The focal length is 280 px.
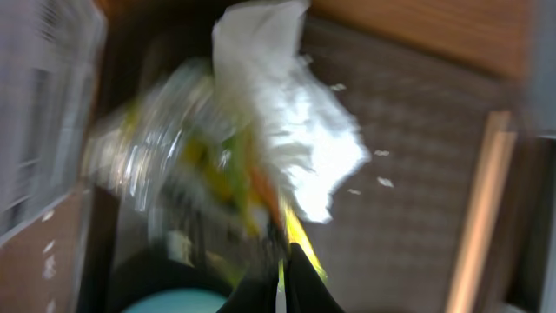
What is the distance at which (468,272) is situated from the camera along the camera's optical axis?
0.23m

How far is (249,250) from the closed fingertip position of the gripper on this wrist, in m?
0.09

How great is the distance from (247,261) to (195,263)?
0.03 metres

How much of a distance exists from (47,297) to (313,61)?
20.3 centimetres

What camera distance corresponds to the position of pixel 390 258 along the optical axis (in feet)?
0.69

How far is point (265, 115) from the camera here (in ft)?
0.50

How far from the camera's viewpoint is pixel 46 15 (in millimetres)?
91

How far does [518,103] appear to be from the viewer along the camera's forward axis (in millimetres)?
217

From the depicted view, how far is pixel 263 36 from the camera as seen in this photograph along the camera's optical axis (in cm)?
14.7

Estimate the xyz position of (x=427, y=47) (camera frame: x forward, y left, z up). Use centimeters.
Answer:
(19.7, -10.4, 7.7)

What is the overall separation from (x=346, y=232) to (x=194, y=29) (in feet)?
0.53

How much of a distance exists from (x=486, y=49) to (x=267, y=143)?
0.618 feet

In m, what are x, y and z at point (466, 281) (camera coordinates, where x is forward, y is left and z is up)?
(0.232, -0.154, -0.103)

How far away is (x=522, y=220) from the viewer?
23.5 cm

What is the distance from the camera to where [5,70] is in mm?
81

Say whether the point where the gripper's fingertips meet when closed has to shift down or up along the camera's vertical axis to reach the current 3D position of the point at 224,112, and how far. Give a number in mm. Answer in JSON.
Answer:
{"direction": "up", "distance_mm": 58}

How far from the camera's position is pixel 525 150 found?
0.22 m

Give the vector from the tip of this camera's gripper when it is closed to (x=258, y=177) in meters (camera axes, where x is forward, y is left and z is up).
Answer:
(0.063, 0.011, 0.022)

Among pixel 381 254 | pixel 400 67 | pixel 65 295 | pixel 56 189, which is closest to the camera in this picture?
pixel 56 189

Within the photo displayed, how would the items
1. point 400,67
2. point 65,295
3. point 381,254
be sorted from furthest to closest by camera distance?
point 381,254 > point 400,67 > point 65,295

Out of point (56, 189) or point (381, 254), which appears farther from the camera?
point (381, 254)

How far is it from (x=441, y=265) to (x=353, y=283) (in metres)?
0.08

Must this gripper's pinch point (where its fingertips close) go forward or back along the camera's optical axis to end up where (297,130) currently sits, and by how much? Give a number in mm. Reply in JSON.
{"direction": "forward", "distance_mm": 64}

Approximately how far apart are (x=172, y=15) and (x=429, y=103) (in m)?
0.17

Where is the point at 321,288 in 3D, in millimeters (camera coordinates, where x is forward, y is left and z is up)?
(64, -9, -30)

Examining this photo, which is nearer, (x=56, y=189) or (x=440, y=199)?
(x=56, y=189)

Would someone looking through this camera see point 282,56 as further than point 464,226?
No
